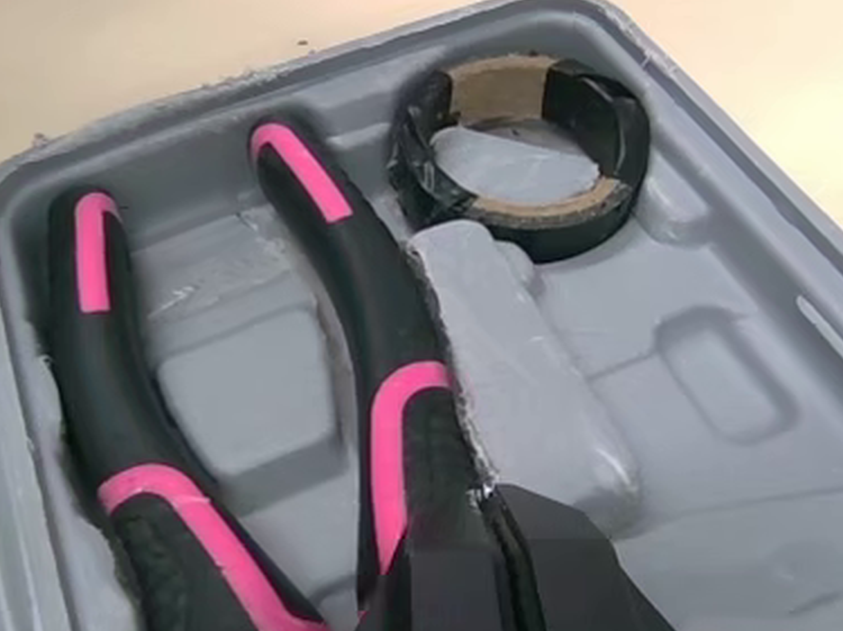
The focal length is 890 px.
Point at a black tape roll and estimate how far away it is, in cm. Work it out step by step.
Location: (590, 106)
Edges: (396, 113), (639, 186)
Apparent size = sqrt((639 - 396)^2 + (186 - 113)^2) = 254 px
Real size ≈ 4.4 cm
Depth = focal length * real size / apparent size = 890 * 4.4 / 254 = 15.4 cm
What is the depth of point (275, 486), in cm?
12.9
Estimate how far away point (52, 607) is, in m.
0.112
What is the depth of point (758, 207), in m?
0.137
